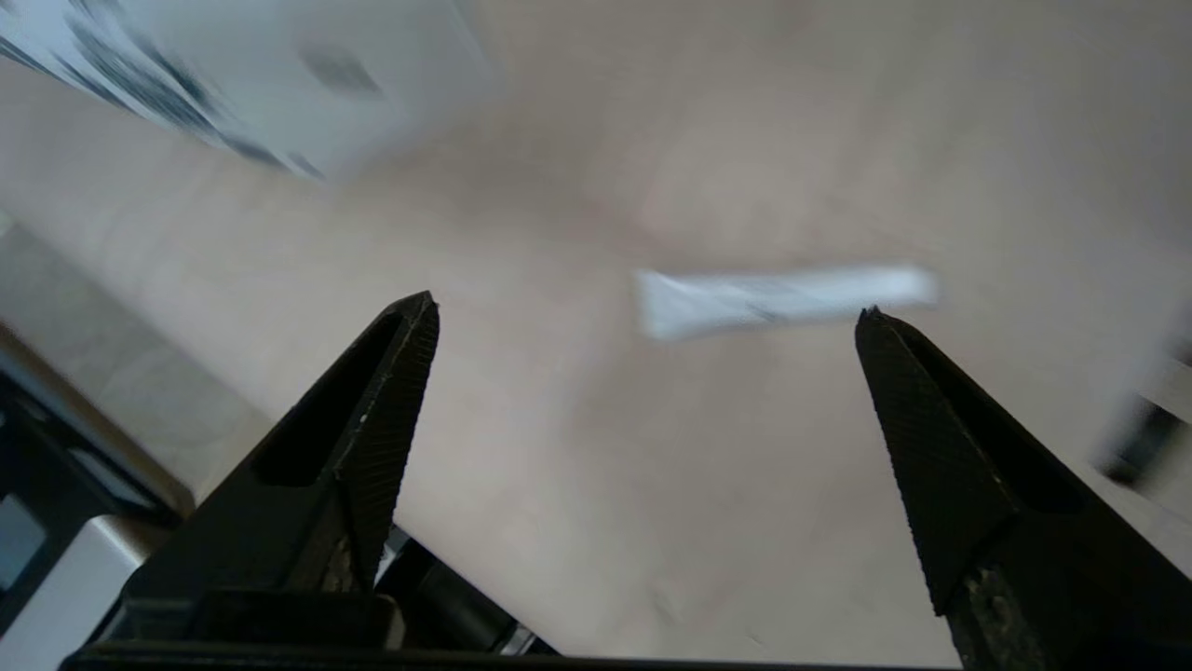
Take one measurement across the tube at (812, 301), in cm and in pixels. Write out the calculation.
Physical size ≈ 7.8 cm
Edges: (639, 306), (936, 298)
Size in the image = √((936 − 639)² + (306 − 298)²) = 297 px
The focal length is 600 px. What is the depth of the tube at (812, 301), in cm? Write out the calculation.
Distance from the camera = focal length × physical size / size in the image = 600 × 7.8 / 297 = 15.8 cm
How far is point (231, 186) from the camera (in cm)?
21.7
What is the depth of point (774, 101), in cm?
16.6
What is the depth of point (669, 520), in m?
0.17
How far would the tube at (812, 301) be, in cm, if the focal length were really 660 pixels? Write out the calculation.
Distance from the camera = focal length × physical size / size in the image = 660 × 7.8 / 297 = 17.3 cm
